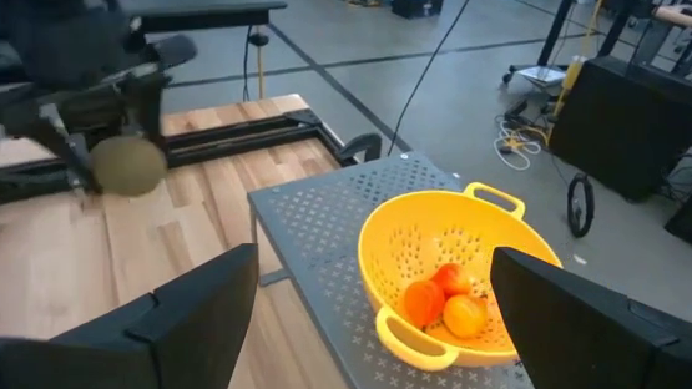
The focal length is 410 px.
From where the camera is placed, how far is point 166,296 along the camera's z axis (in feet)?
0.234

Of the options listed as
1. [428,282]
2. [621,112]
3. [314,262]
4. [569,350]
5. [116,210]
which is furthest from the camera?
[621,112]

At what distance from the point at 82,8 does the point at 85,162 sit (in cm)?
11.6

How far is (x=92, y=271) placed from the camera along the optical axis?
51.8 cm

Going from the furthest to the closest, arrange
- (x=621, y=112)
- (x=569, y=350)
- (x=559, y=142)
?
(x=559, y=142)
(x=621, y=112)
(x=569, y=350)

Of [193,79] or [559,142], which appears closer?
[559,142]

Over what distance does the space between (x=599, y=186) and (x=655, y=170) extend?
0.956 feet

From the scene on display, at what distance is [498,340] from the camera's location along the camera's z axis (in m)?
0.301

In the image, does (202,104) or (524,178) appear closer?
(524,178)

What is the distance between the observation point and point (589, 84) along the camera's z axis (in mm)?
2208

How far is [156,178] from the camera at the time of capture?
33.1cm

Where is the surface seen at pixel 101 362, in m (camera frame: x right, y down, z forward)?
(-0.027, 0.019, 0.044)

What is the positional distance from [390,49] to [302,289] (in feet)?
12.035

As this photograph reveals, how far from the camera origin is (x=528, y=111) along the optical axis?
292.1 cm

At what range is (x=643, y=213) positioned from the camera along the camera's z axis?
215.9cm

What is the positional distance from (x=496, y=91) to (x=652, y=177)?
54.56 inches

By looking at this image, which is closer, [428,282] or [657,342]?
[657,342]

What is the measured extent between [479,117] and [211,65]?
203.8 cm

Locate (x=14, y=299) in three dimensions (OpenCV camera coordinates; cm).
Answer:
(-39.6, 12.6, 47.6)

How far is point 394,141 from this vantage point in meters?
2.491

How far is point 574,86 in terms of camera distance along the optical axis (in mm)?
2282

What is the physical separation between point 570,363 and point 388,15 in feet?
16.031

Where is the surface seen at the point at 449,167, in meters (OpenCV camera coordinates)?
(0.598, -0.155, 2.333)
